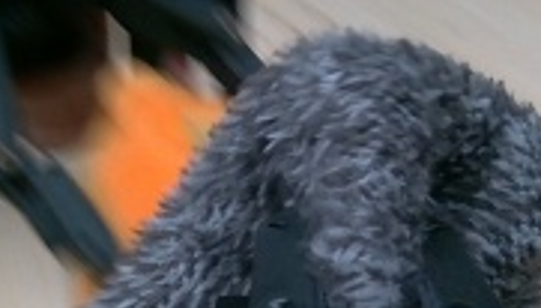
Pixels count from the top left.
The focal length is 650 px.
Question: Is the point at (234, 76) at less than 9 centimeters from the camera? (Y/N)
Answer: N

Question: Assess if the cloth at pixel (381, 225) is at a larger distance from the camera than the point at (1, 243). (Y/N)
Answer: N

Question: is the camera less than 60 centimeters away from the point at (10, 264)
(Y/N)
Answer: Y

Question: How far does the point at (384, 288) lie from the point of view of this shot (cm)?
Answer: 7.6 centimeters

